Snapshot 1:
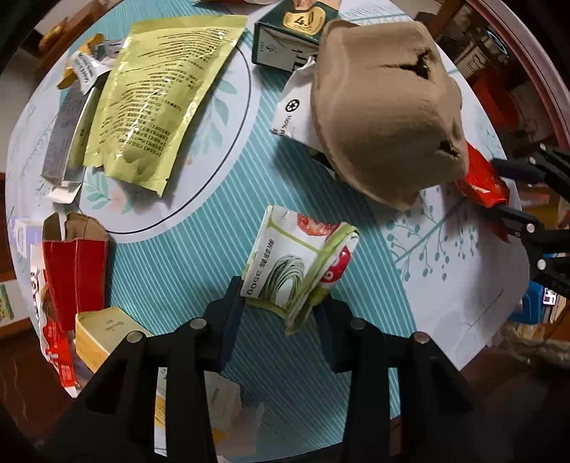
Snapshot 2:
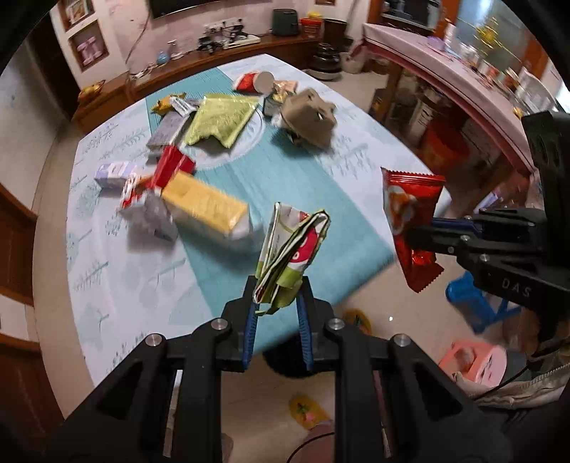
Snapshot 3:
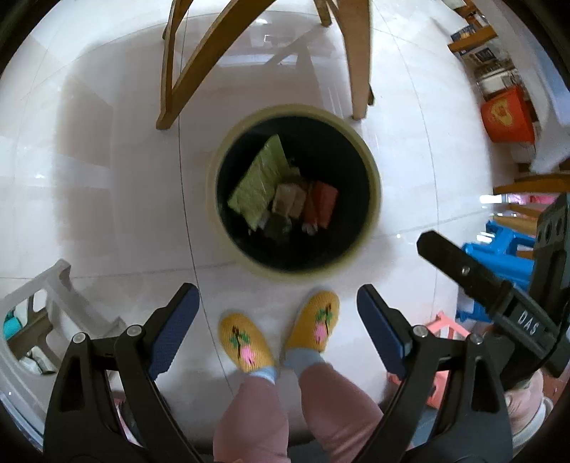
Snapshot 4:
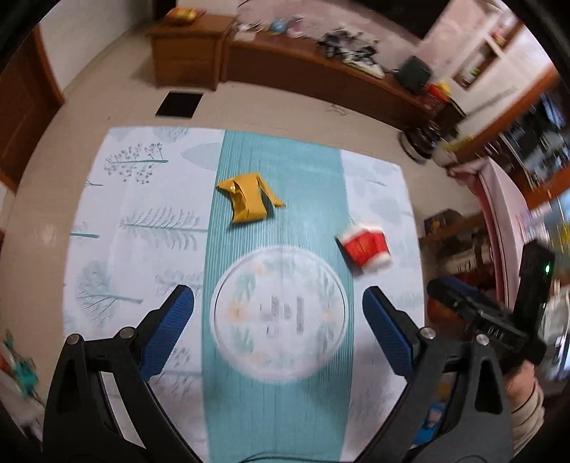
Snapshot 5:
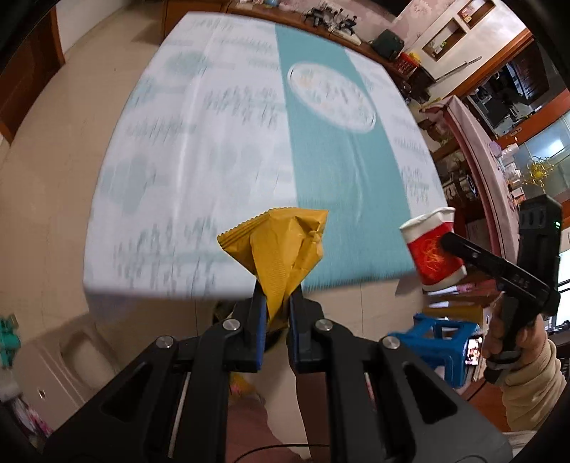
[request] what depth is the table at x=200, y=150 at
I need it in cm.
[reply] 24.7 cm.
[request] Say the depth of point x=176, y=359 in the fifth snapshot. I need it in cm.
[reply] 5.4 cm.
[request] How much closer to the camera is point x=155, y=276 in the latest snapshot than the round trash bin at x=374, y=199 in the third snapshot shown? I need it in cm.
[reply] 10.5 cm.
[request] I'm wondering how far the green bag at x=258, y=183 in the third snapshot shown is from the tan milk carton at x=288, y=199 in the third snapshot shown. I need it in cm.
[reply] 6.3 cm.
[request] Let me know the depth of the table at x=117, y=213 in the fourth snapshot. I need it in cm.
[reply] 28.3 cm.
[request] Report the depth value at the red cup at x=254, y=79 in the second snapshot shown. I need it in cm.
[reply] 41.7 cm.
